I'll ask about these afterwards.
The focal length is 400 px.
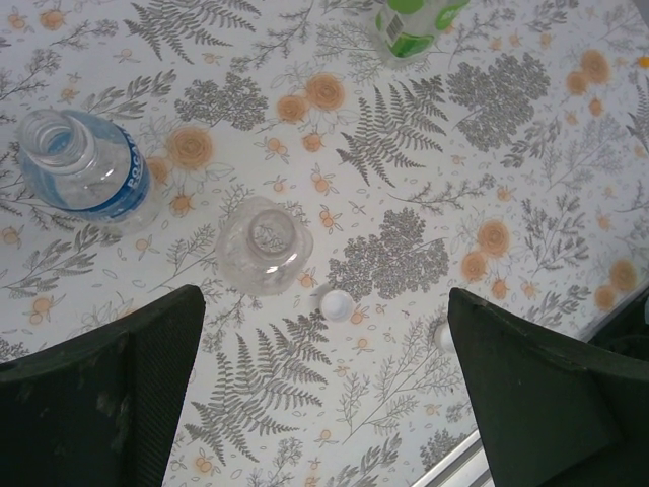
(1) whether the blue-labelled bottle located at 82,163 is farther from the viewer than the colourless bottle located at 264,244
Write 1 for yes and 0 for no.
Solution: 0
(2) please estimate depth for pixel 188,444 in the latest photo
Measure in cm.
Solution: From where the picture was taken, pixel 188,444 in the latest photo is about 33.3 cm away.
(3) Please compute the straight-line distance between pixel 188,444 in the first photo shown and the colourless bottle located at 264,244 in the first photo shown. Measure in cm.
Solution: Between pixel 188,444 in the first photo shown and the colourless bottle located at 264,244 in the first photo shown, the distance is 18.3 cm.
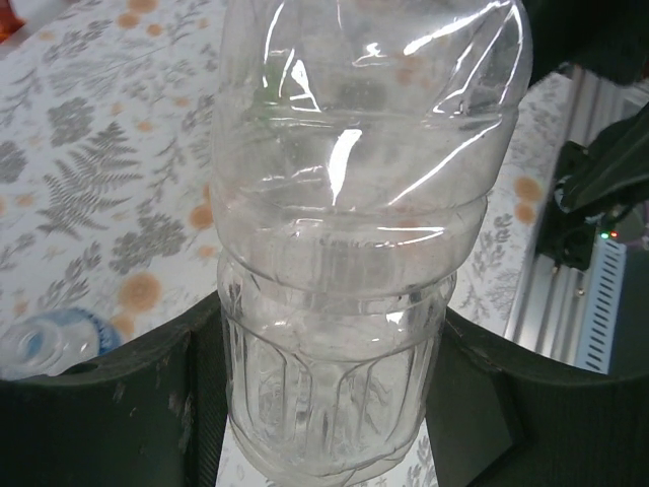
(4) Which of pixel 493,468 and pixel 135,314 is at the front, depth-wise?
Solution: Between pixel 493,468 and pixel 135,314, the one that comes first in depth is pixel 493,468.
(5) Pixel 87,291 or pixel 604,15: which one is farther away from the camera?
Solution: Of pixel 87,291 and pixel 604,15, the one with the larger depth is pixel 87,291.
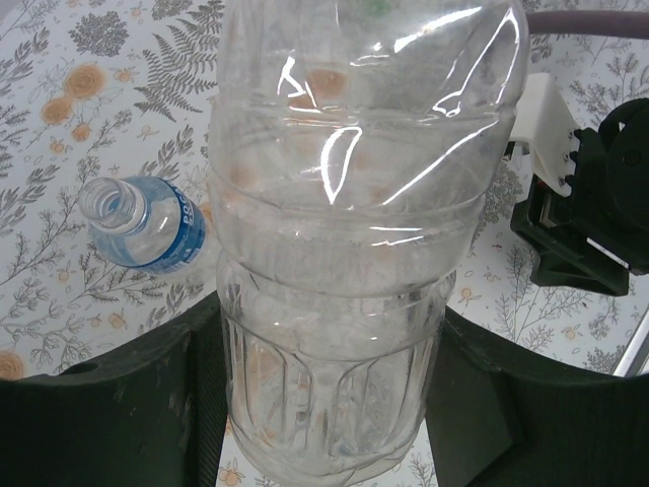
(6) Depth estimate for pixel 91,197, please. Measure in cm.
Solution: From where the picture was taken, pixel 91,197 is about 21.9 cm away.
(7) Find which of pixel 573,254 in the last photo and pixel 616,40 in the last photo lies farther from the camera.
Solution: Out of pixel 573,254 in the last photo and pixel 616,40 in the last photo, the one further from the camera is pixel 616,40 in the last photo.
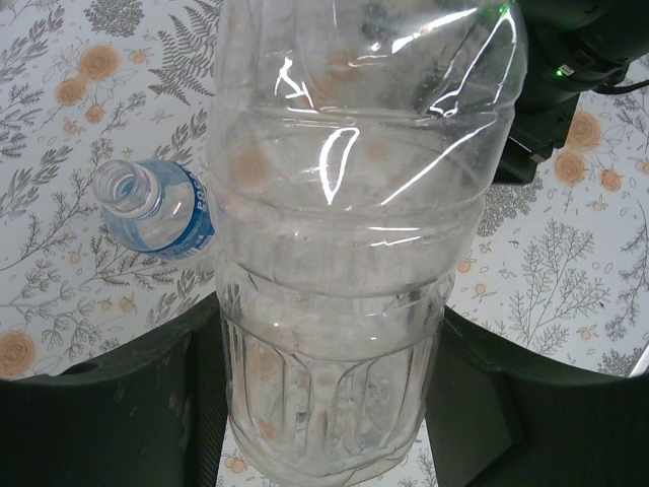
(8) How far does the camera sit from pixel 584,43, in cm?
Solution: The photo places pixel 584,43 at a depth of 19.1 cm.
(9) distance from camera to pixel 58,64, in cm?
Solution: Along the camera's viewing axis, pixel 58,64 is 40.7 cm out.
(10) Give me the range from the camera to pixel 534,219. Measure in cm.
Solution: The z-distance from the camera to pixel 534,219 is 36.2 cm.
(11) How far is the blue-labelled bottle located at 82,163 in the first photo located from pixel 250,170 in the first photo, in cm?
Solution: Taking depth into account, the blue-labelled bottle located at 82,163 in the first photo and pixel 250,170 in the first photo are 17.7 cm apart.
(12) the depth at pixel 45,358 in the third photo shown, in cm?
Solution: The z-distance from the camera to pixel 45,358 in the third photo shown is 34.8 cm.
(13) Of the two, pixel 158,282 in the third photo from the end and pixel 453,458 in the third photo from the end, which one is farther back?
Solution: Between pixel 453,458 in the third photo from the end and pixel 158,282 in the third photo from the end, the one that lies farther from the camera is pixel 158,282 in the third photo from the end.
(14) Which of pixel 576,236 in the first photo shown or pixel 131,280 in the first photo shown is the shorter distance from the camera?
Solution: For pixel 576,236 in the first photo shown versus pixel 131,280 in the first photo shown, closer to the camera is pixel 131,280 in the first photo shown.
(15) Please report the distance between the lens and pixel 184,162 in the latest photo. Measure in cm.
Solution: The z-distance from the camera to pixel 184,162 in the latest photo is 38.1 cm.
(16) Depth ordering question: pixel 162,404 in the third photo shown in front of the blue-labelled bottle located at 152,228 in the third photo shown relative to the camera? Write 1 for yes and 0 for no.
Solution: 1
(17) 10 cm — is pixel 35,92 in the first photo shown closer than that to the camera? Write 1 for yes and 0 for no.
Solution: 0
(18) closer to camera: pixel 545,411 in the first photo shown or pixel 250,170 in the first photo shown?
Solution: Comparing pixel 545,411 in the first photo shown with pixel 250,170 in the first photo shown, the nearer to the camera is pixel 545,411 in the first photo shown.
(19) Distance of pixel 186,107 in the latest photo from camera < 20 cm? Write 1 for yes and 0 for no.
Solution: 0
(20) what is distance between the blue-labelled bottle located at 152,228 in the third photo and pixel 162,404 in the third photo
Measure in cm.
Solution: Measured in 3D, the distance from the blue-labelled bottle located at 152,228 in the third photo to pixel 162,404 in the third photo is 18.3 cm.
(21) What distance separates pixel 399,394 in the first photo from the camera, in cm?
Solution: From the look of it, pixel 399,394 in the first photo is 38.3 cm from the camera.
